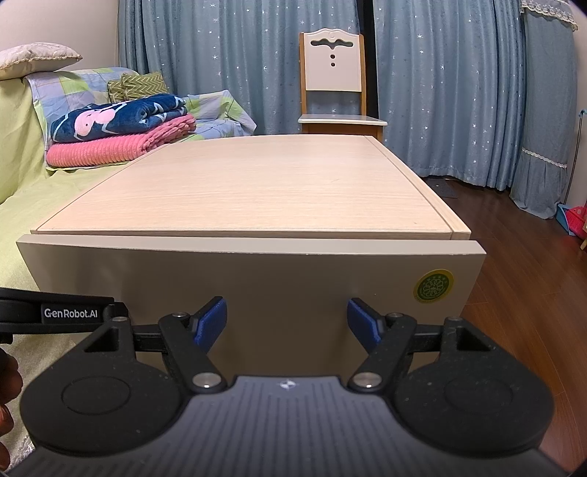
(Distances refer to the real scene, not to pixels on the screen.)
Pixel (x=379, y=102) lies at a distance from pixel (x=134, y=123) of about 135.0 centimeters.
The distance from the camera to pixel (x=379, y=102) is 144.4 centimeters.
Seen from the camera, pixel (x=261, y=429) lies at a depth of 4.4 centimeters.
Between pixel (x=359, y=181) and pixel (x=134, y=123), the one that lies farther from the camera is pixel (x=134, y=123).
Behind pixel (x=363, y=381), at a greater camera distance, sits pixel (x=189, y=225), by 12.7 centimeters.
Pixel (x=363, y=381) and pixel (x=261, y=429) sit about 2.7 centimeters from each other.
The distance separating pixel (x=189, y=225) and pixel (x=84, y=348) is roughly 13.0 centimeters.
